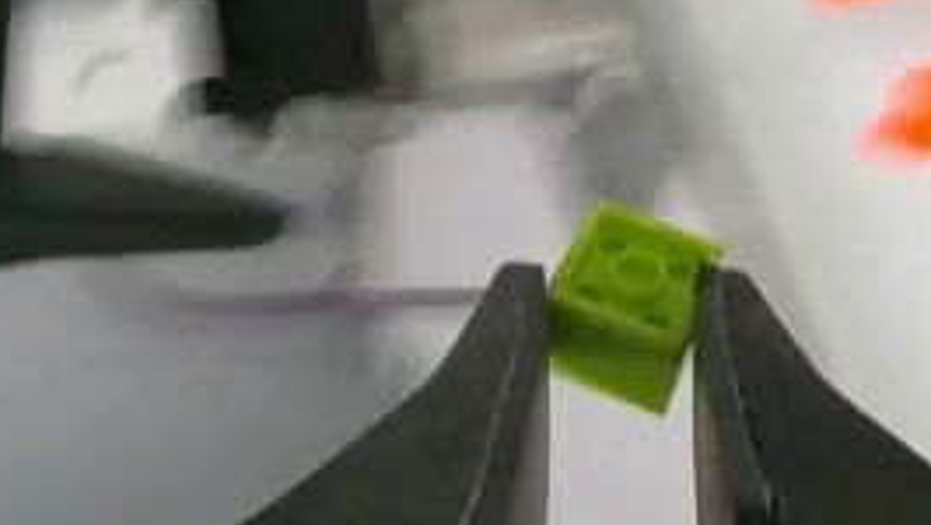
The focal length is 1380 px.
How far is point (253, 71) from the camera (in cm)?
51.6
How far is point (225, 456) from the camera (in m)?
1.46
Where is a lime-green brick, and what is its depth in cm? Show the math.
Pixel: (621, 288)
Edges: (594, 387), (653, 222)
Span in pixels = √((653 − 594)² + (387 − 222)²) = 175 px
Physical span ≈ 2.0 cm
Distance = focal length × physical span / span in pixels = 1380 × 2.0 / 175 = 15.8 cm
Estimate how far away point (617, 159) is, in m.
0.57
